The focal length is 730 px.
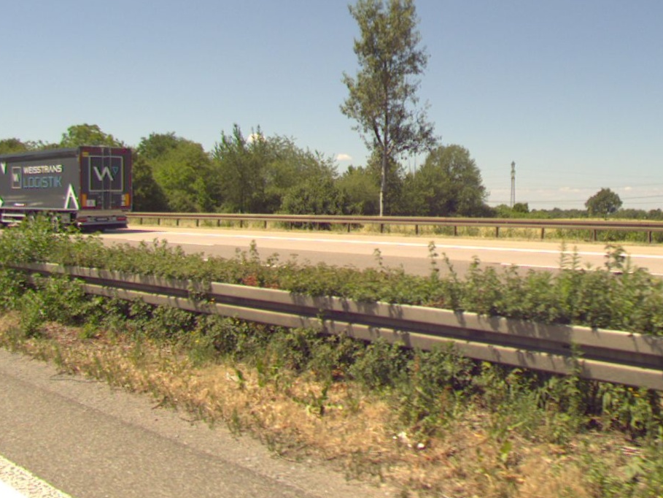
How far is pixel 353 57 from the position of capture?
35.2 meters

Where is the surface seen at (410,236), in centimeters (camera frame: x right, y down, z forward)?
(329, -49, 2983)

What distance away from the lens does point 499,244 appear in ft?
81.2

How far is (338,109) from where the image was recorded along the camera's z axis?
34.0 metres

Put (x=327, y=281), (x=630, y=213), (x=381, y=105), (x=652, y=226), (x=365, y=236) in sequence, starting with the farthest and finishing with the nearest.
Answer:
(x=381, y=105)
(x=365, y=236)
(x=630, y=213)
(x=652, y=226)
(x=327, y=281)

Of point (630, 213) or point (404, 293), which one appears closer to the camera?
point (404, 293)

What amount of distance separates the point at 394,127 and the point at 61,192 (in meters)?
16.2

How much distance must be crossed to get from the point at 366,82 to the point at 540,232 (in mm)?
12130

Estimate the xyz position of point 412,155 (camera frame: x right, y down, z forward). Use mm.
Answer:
(4265, -4761, 37521)

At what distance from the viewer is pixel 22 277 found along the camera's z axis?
10.2 meters

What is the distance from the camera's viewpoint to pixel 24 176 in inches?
1556

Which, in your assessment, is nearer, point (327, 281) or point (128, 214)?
point (327, 281)

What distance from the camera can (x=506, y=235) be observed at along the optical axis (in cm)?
2834

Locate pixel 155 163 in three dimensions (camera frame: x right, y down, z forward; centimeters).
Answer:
(-810, -395, 3515)

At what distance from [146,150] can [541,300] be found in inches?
1068

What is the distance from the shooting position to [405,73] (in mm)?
35322

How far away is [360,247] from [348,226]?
7603 millimetres

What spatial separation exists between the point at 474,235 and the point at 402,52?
29.1 ft

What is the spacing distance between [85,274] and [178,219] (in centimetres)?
3387

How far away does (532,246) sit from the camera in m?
23.3

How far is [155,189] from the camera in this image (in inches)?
1389

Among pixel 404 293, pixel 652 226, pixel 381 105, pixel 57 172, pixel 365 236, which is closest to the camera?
pixel 404 293

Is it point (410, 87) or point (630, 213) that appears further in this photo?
point (410, 87)
